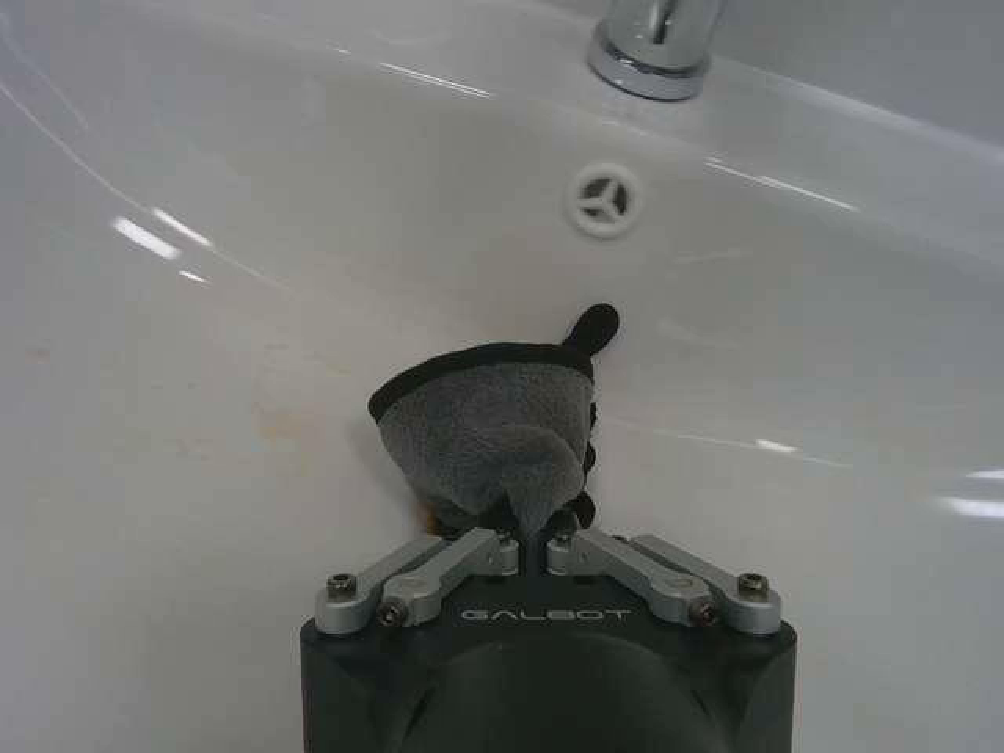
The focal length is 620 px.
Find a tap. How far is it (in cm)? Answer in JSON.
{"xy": [658, 35], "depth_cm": 22.8}
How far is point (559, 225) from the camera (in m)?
0.233
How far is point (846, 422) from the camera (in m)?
0.239
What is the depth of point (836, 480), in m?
0.243
